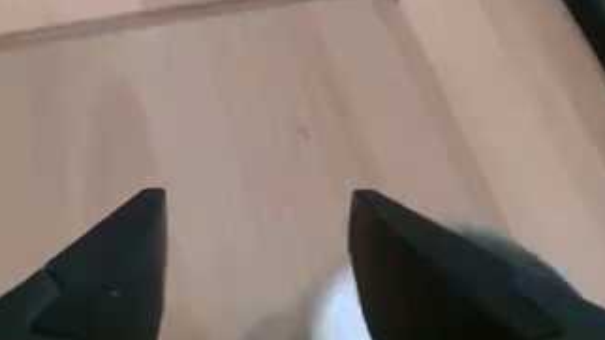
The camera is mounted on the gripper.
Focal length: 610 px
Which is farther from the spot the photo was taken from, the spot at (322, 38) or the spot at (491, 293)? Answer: The spot at (322, 38)
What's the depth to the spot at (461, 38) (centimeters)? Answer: About 34.8 cm
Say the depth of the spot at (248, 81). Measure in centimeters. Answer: About 25.4 cm
